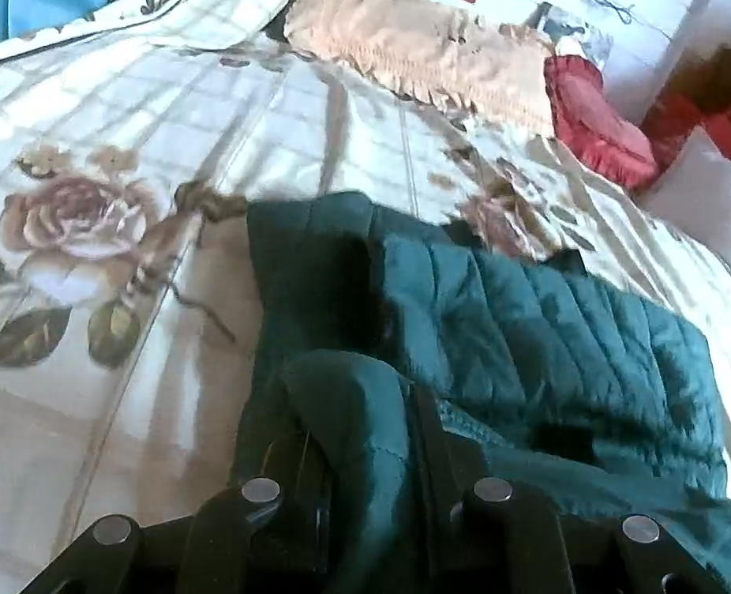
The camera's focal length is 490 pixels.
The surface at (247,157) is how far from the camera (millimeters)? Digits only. 501
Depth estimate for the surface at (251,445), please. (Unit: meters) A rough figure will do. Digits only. 0.26
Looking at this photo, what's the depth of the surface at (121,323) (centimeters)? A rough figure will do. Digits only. 31
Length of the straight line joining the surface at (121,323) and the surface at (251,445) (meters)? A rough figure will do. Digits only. 0.14
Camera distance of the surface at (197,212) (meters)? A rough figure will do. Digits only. 0.41
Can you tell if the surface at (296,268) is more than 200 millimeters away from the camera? yep
